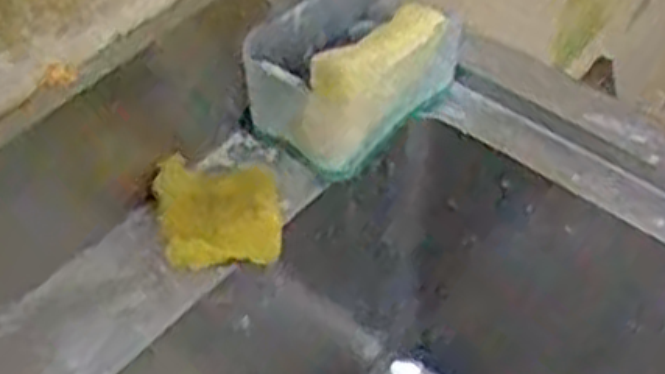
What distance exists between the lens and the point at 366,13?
0.806 metres

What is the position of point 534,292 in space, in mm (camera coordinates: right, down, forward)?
(150, 78, 814)

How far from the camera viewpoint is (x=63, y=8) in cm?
58.2

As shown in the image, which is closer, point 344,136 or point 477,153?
point 344,136

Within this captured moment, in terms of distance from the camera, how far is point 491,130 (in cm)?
74.9

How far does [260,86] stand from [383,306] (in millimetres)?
295

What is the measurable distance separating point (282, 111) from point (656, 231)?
249 mm

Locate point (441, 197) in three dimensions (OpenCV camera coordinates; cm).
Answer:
(8.1, 0.7, 81.6)

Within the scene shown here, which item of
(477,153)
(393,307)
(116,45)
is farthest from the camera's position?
(393,307)

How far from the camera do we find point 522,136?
2.441 feet

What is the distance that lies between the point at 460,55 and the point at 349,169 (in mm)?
124

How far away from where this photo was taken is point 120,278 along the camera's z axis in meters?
0.665

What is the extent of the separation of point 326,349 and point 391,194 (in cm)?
17.6

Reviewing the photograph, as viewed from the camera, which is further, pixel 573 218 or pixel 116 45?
pixel 573 218

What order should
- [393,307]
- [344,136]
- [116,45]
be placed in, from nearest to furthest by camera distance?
[116,45] < [344,136] < [393,307]

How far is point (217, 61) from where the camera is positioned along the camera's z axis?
73.4 centimetres

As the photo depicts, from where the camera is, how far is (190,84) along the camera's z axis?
2.452ft

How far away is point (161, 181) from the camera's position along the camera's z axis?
27.42 inches

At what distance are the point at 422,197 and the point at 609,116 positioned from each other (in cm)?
16.0

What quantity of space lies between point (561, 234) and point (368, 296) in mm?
223

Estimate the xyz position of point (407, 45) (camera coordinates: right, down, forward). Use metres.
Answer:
(0.048, -0.091, 0.714)

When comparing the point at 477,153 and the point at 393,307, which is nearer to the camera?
the point at 477,153

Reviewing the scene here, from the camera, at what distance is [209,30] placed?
0.726m
